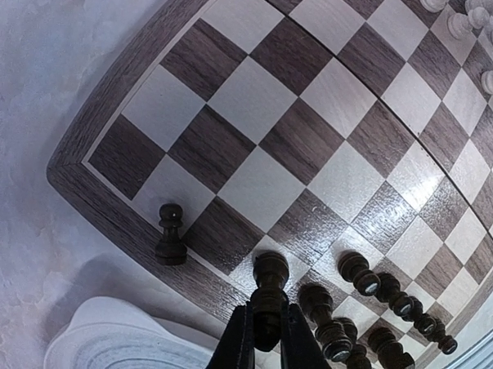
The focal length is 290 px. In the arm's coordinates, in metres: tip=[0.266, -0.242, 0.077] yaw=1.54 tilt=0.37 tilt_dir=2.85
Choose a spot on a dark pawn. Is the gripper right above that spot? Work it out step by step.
Dark pawn: at (169, 251)
Spot straight below the gripper: (266, 316)
Gap right in the picture ≈ -0.039 m
Gap up in the picture ≈ 0.014 m
Picture right, in the arm's axes = (cos(yaw), sin(yaw)) = (cos(1.54), sin(1.54)) = (0.031, 1.000)
Picture up, in the arm's axes = (-sin(yaw), cos(yaw)) = (-1.000, 0.031)
Move = gap right × picture right + gap up × picture up = -0.039 × (0.031, 1.000) + 0.014 × (-1.000, 0.031) = (-0.015, -0.039) m
Target = tip + move = (0.266, -0.242) + (-0.015, -0.039) = (0.251, -0.281) m
Length of the move = √((-0.015)² + (-0.039)²) = 0.042 m
Lined up (within 0.02 m)? 0.042 ≥ 0.02, so no
